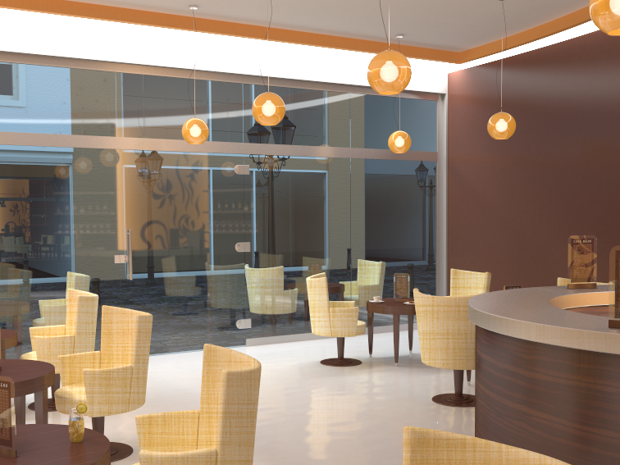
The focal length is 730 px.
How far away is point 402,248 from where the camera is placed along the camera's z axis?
10679 mm

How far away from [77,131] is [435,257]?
550cm

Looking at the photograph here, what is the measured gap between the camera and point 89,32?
27.3 feet

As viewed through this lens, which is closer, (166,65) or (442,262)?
(166,65)

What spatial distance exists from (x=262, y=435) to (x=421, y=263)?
580cm

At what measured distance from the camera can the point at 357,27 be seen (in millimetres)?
9030

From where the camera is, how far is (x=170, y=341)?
892 centimetres

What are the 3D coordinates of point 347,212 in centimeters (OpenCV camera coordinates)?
(52, -27, 1019)

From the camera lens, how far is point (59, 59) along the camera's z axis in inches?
324

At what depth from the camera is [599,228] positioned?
28.0 feet

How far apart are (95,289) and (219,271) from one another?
1.58 meters

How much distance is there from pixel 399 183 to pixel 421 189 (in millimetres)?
416

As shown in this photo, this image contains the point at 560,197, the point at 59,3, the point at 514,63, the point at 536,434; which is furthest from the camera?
the point at 514,63

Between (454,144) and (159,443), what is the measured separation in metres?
8.10

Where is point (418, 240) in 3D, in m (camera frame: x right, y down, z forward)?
(1.61, 0.12, 10.83)

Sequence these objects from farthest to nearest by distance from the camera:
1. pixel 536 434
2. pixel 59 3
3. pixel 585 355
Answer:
pixel 59 3 > pixel 536 434 > pixel 585 355

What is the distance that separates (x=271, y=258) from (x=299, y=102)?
2.13 meters

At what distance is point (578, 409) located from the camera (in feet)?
12.1

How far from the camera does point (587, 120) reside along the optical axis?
868 centimetres

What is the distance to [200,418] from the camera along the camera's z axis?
3691mm

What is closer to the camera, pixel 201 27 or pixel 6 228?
pixel 6 228

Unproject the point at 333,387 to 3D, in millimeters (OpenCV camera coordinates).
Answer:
(230, 1526, 7120)
